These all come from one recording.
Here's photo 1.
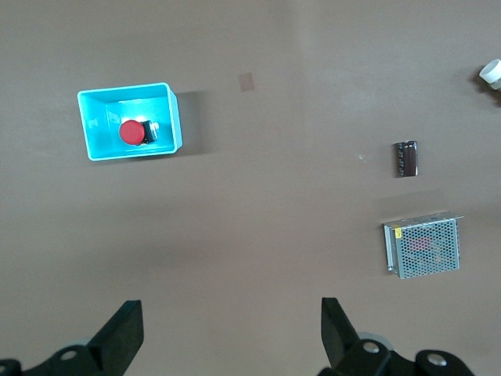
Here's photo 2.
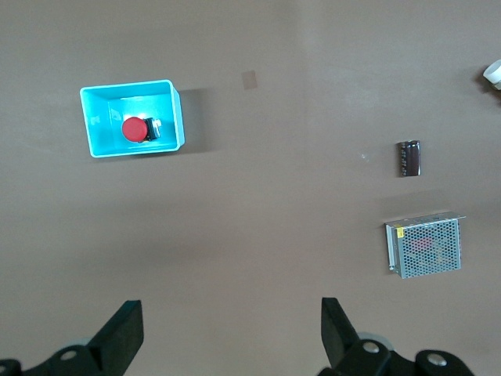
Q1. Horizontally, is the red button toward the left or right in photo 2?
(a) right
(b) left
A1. (b) left

